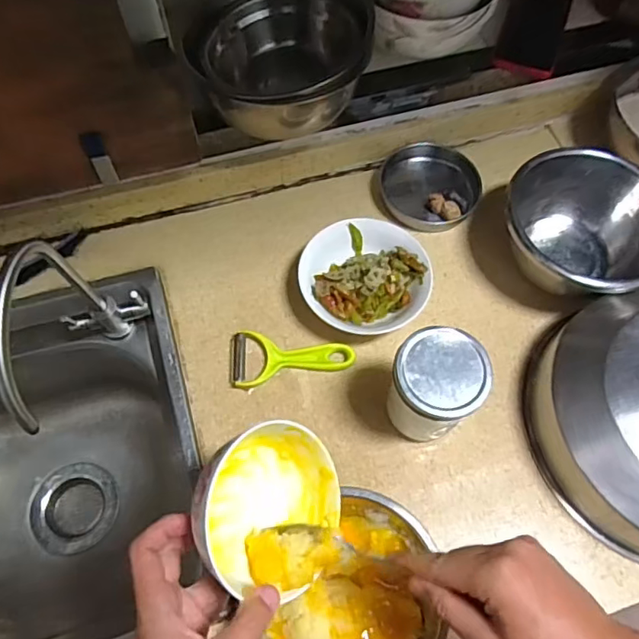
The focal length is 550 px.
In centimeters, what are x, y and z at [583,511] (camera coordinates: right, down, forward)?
(26.6, 19.3, 54.9)

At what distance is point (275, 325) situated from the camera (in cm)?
64.7

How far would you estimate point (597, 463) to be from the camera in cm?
51.5

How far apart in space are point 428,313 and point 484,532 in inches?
9.87

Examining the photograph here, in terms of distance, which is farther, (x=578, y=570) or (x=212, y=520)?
(x=578, y=570)

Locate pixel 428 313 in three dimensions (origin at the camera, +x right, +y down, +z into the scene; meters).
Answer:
(0.133, -0.007, 0.662)

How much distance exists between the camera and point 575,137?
0.803m

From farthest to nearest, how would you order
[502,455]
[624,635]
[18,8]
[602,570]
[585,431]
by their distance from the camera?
[602,570] → [502,455] → [585,431] → [18,8] → [624,635]

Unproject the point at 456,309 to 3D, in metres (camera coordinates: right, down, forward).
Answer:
(0.167, -0.012, 0.665)

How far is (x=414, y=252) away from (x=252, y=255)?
202 mm

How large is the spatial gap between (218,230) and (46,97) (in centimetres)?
26.8

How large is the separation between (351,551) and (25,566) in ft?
1.588

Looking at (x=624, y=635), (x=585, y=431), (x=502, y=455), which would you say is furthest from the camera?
(x=502, y=455)

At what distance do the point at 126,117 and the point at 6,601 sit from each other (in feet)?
1.879

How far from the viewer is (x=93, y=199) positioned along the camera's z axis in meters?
0.662

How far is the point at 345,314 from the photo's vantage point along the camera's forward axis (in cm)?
62.0

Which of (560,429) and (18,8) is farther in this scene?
(560,429)

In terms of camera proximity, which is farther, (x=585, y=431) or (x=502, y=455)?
(x=502, y=455)

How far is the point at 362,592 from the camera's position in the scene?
49.5 cm

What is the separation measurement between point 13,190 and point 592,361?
0.614 meters

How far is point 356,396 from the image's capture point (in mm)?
607

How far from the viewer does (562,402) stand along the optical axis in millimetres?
543

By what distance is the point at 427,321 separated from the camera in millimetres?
659
